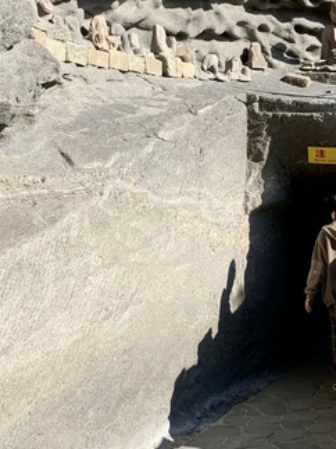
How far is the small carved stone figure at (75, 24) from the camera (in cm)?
821.1
